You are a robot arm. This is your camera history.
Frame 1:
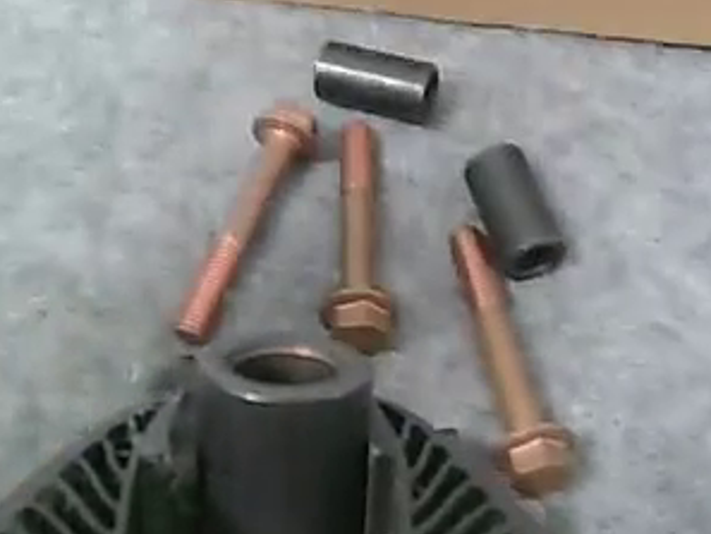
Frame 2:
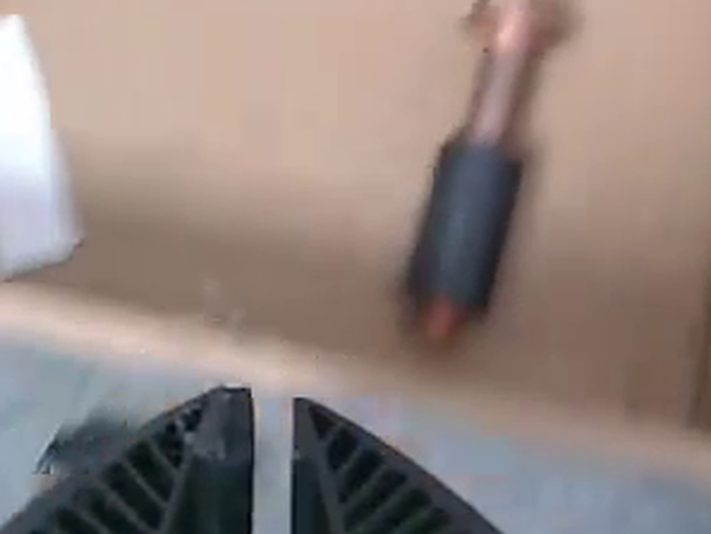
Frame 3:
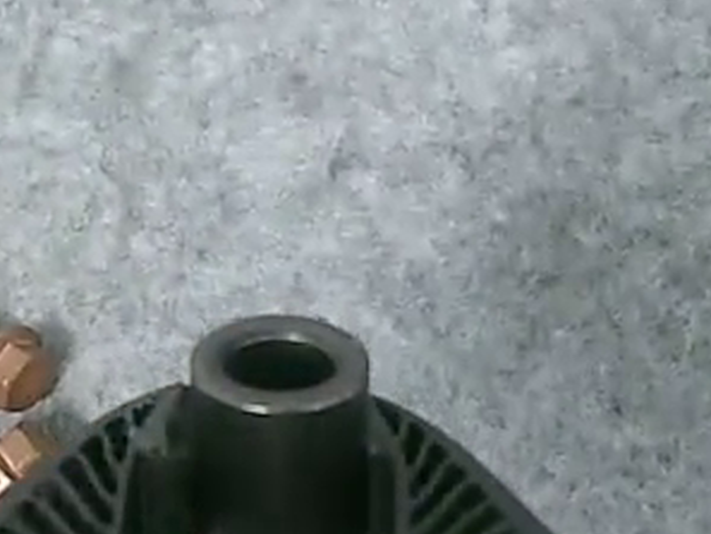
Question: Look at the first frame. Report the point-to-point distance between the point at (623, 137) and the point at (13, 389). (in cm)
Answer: approximately 18.5cm

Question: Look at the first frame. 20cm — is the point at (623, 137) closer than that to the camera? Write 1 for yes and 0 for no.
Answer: 0

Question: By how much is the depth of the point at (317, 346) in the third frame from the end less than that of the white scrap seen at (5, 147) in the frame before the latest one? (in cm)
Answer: 9.1cm

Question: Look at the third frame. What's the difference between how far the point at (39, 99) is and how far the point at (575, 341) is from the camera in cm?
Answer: approximately 4.2cm

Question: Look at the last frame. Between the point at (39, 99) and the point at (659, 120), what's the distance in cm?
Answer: approximately 15.3cm

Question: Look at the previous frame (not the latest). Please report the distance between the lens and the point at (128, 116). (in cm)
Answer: approximately 22.5cm

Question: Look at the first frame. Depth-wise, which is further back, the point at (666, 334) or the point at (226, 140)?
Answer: the point at (226, 140)

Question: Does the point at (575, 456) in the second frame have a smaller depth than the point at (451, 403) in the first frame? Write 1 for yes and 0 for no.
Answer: 1

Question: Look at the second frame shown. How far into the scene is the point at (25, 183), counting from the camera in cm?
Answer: approximately 22.2cm

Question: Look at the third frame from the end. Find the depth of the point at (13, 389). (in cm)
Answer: approximately 28.4cm

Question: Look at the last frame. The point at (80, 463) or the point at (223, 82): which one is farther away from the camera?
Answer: the point at (223, 82)

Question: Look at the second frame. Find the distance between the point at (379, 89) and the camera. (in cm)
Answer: approximately 22.9cm

